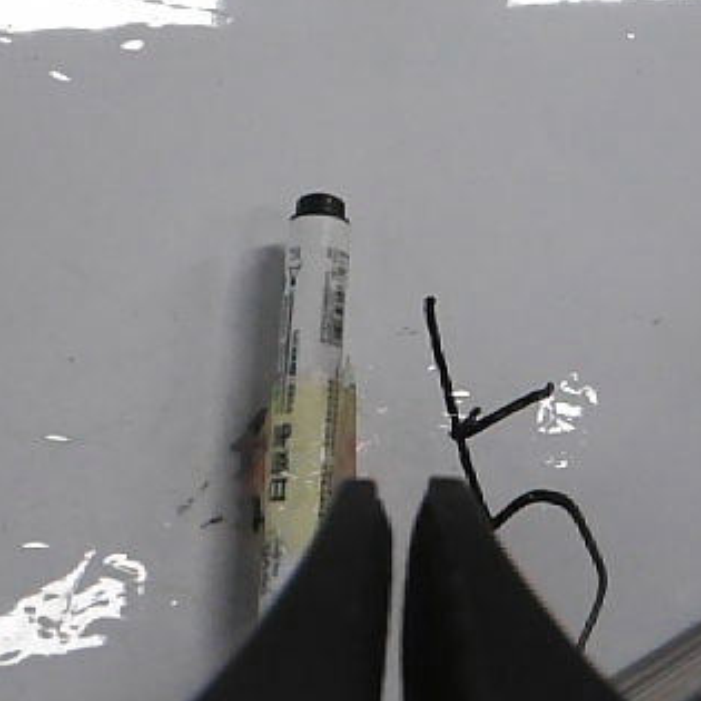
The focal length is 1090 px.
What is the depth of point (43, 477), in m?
0.244
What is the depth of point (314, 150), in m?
0.304
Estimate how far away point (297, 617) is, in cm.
8.4
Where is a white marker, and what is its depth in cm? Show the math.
Pixel: (312, 403)
Endpoints: (271, 396), (353, 405)
Size in pixels = sqrt((353 - 271)^2 + (405 - 396)^2) = 82 px
Actual size: about 2.2 cm
Distance = focal length * actual size / size in pixels = 1090 * 2.2 / 82 = 29.2 cm
